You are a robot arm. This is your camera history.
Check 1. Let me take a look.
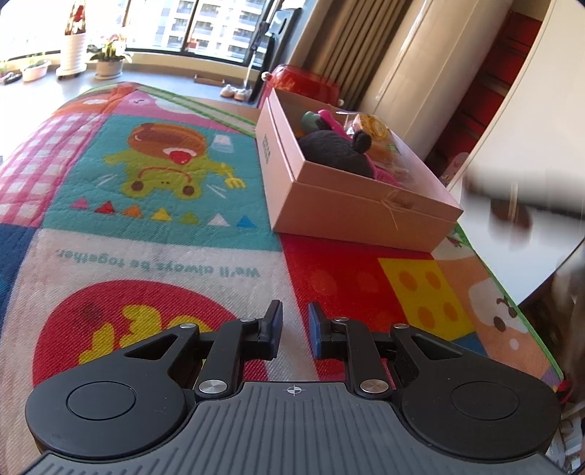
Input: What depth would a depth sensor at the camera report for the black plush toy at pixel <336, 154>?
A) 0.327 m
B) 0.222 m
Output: B)
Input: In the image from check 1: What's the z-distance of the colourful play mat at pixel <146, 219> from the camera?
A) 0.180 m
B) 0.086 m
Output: A)
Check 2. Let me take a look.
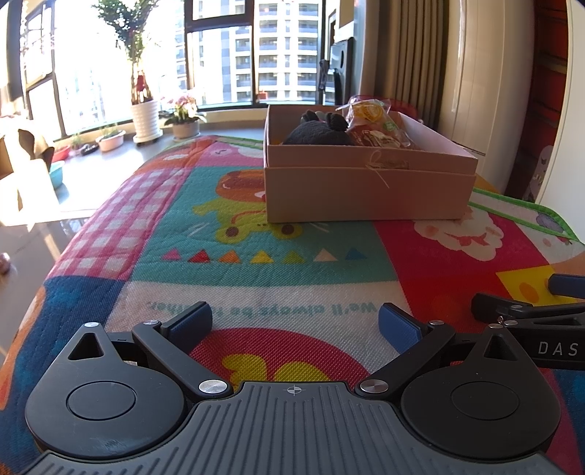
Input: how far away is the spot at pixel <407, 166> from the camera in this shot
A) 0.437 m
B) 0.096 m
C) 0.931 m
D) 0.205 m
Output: D)
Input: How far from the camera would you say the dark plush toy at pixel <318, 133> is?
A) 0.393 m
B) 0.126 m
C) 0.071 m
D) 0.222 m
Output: D)
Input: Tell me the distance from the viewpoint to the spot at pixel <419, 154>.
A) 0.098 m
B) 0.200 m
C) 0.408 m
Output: B)
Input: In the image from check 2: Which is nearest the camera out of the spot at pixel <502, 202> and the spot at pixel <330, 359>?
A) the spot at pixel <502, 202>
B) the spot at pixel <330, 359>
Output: B)
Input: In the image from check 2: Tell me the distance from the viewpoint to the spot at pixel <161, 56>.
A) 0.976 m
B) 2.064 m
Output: B)
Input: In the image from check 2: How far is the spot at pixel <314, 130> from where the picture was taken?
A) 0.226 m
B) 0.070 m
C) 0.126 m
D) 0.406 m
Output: A)
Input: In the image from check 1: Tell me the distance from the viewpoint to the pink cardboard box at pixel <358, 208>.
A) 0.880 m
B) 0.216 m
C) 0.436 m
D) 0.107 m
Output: B)
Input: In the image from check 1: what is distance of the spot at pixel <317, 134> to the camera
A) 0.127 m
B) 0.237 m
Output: B)
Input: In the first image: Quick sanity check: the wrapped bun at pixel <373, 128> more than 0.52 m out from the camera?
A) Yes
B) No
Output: B)
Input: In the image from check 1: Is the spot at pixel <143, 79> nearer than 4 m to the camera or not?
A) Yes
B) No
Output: A)
